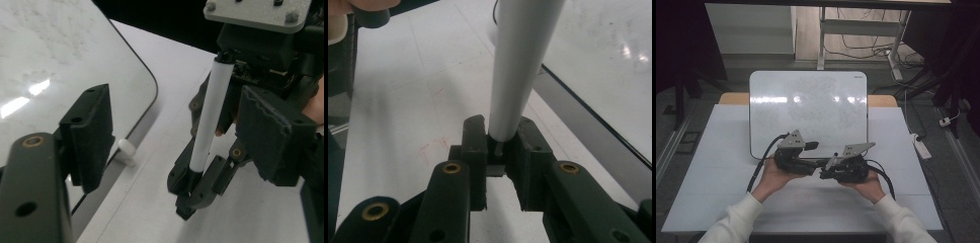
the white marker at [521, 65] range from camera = 0.055 m
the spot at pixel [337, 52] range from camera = 0.359 m
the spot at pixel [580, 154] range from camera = 0.183 m
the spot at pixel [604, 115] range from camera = 0.163 m
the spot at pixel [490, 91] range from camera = 0.251 m
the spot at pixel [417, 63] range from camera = 0.316 m
